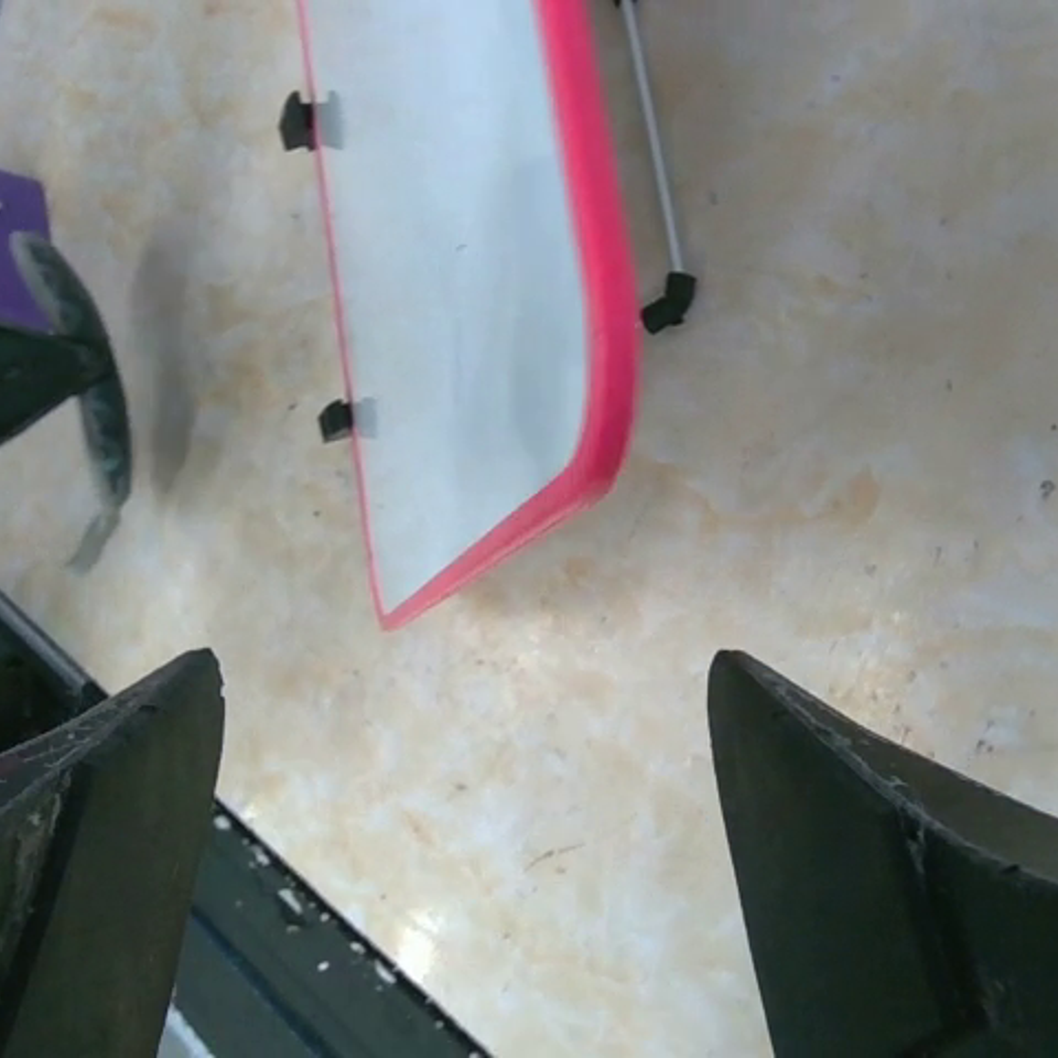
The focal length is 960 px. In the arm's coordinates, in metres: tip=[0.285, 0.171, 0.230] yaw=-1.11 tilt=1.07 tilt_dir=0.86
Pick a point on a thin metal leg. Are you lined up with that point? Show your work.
Thin metal leg: pixel (662, 186)
Spot straight below the gripper: (837, 635)
Offset right in the picture ≈ -0.060 m
Offset up in the picture ≈ 0.170 m
Picture right, in the arm's axes = (cos(yaw), sin(yaw)) = (cos(-1.11), sin(-1.11)) = (0.445, -0.896)
Picture up, in the arm's axes = (-sin(yaw), cos(yaw)) = (0.896, 0.445)
Move = offset right × picture right + offset up × picture up = -0.060 × (0.445, -0.896) + 0.170 × (0.896, 0.445) = (0.126, 0.129) m
Target = tip + move = (0.285, 0.171) + (0.126, 0.129) = (0.411, 0.300) m
Length of the move = √(0.126² + 0.129²) = 0.180 m
Lined up (within 0.02 m)? 0.180 ≥ 0.02, so no
